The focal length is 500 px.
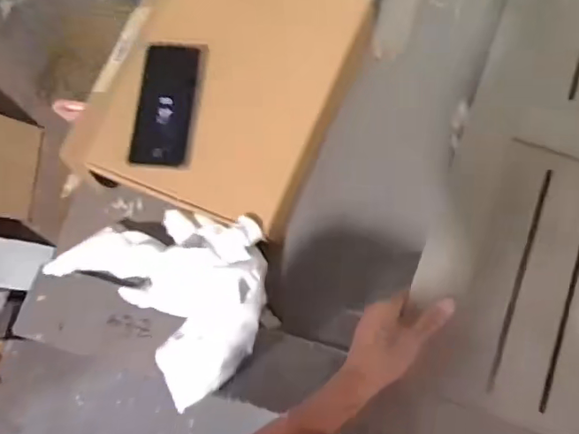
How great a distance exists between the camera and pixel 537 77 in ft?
1.90

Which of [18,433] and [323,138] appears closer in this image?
[323,138]

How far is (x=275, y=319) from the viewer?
662 millimetres

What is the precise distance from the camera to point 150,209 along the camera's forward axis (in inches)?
30.12

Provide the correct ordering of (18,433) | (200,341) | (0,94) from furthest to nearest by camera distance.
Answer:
(0,94) → (18,433) → (200,341)

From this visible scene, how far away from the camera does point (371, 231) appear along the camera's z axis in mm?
673

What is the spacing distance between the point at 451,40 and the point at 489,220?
0.31m

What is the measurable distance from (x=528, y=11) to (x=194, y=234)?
51.3cm

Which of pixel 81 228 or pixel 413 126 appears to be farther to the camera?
pixel 81 228

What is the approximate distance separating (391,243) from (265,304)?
18.2 centimetres

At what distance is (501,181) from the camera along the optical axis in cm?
53.8

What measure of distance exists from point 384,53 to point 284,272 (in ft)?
1.13

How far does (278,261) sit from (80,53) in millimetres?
1559

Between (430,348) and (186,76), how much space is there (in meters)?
0.45

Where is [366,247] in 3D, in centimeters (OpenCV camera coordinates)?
(10.8, 4.1, 67.1)

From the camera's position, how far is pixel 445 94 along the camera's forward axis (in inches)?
26.87

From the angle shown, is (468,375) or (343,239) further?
(343,239)

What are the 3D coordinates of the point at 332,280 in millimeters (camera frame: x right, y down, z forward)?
(62, 84, 669)

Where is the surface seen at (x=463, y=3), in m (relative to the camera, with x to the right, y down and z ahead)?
(0.262, -0.322, 0.699)

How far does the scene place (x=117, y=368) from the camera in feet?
5.08

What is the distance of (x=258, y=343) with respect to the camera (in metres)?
0.65

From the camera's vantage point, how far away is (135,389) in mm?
1543

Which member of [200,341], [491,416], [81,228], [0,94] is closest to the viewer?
[491,416]
